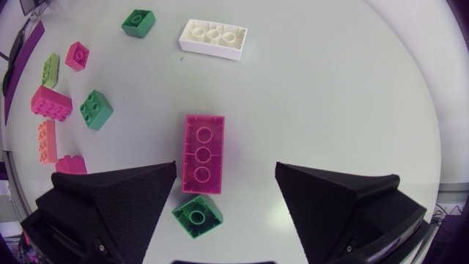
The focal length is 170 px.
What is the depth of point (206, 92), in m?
0.160
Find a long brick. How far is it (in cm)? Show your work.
Position in the image: (203, 152)
Edge pixels: (201, 194), (204, 115)
Span in pixels = √((204 - 201)² + (194 - 115)²) = 79 px
True span ≈ 6.4 cm
Depth = focal length · true span / span in pixels = 170 · 6.4 / 79 = 13.8 cm
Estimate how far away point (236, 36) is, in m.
0.151
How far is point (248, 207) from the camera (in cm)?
14.3
